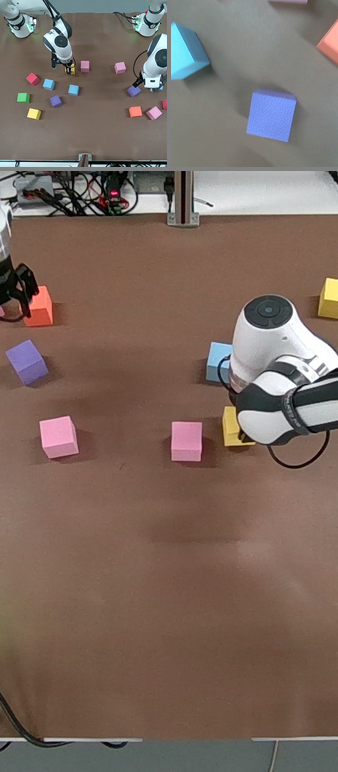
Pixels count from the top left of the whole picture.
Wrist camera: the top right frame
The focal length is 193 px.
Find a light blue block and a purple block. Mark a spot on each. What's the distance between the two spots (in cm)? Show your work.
Light blue block: at (175, 51), depth: about 27.4 cm
Purple block: at (272, 114), depth: about 26.7 cm
Difference in the image plane: about 16.5 cm
Depth difference = 27.4 - 26.7 = 0.7 cm
Straight-line distance = sqrt(difference in the image plane^2 + depth difference^2) = sqrt(16.5^2 + 0.7^2) = 16.5 cm
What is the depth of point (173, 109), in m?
0.357
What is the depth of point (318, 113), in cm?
31.4
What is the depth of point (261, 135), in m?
0.275
